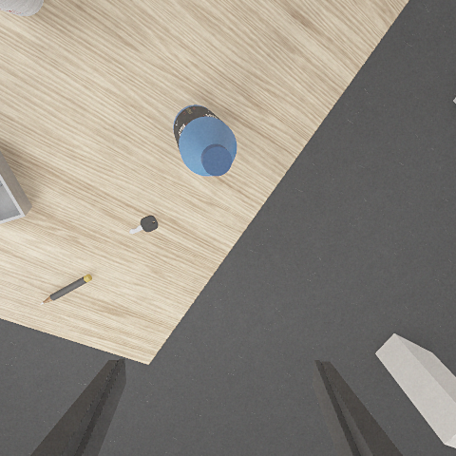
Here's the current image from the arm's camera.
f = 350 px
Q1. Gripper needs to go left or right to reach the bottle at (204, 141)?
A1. Left.

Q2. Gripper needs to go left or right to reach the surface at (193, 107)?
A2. Left.

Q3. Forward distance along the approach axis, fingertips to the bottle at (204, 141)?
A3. 30.8 cm.

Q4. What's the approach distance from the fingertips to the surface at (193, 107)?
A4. 42.7 cm.

